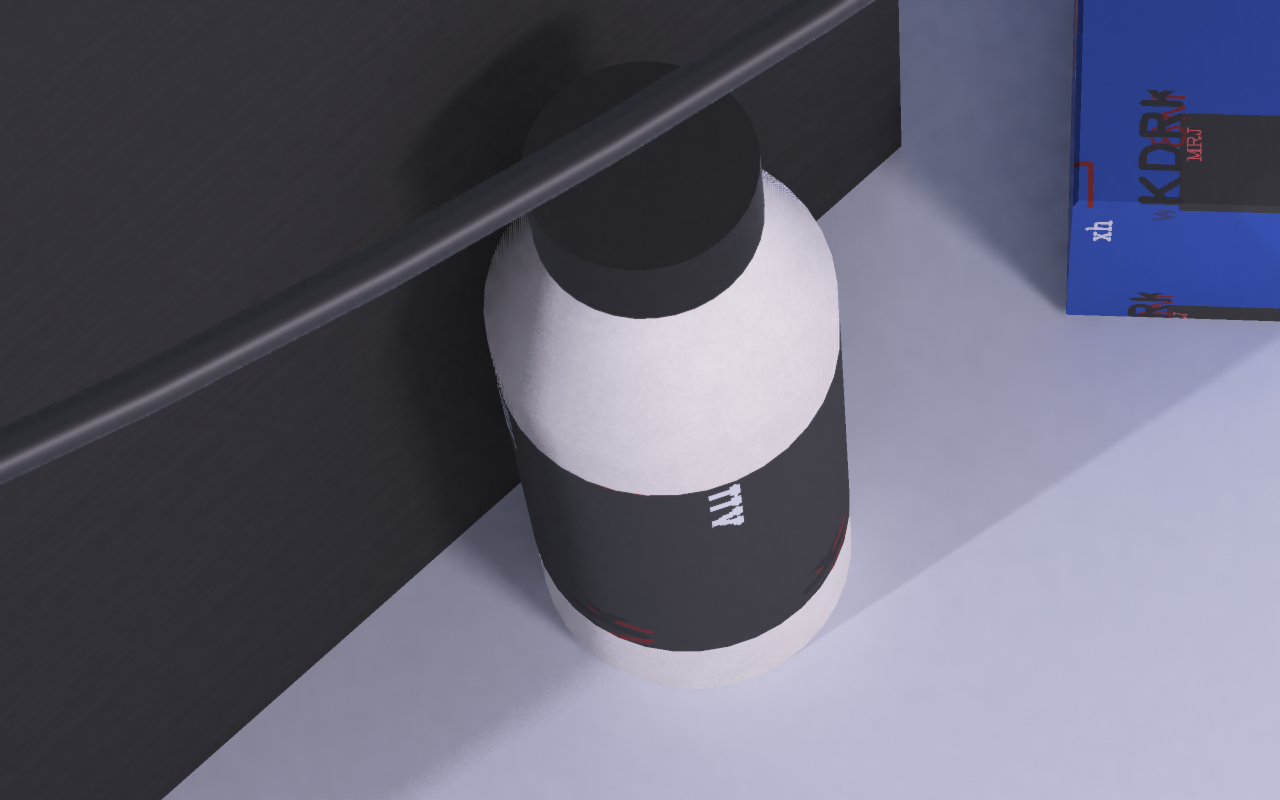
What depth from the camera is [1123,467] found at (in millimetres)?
570

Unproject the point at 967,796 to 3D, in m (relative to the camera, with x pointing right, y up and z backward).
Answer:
(0.048, -0.058, -0.548)

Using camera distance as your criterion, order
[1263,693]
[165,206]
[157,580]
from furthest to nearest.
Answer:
[1263,693]
[157,580]
[165,206]

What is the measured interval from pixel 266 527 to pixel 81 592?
3.6 cm

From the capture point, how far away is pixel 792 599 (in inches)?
21.34

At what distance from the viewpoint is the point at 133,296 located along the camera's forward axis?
1.481ft

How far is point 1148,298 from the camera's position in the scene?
0.574 m

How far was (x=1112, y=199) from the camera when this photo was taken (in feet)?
1.802

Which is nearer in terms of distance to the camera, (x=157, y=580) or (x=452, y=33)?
(x=452, y=33)

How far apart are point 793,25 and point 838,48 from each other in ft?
0.995

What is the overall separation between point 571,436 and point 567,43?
2.04 inches

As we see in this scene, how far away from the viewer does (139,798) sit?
551 mm

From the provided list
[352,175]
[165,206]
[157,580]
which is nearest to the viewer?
[165,206]

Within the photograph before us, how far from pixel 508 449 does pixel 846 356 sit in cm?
5.7

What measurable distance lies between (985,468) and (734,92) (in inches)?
2.97

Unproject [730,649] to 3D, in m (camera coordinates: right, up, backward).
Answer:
(0.013, -0.037, -0.547)

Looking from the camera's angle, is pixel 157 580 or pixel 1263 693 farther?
pixel 1263 693

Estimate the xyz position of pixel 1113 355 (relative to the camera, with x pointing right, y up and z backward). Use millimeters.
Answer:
(74, 7, -578)

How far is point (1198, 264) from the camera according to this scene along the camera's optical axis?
0.563 m

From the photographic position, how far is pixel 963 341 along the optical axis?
0.581m

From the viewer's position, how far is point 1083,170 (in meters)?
0.552

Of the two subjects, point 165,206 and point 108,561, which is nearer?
point 165,206

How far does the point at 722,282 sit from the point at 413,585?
12.0 centimetres
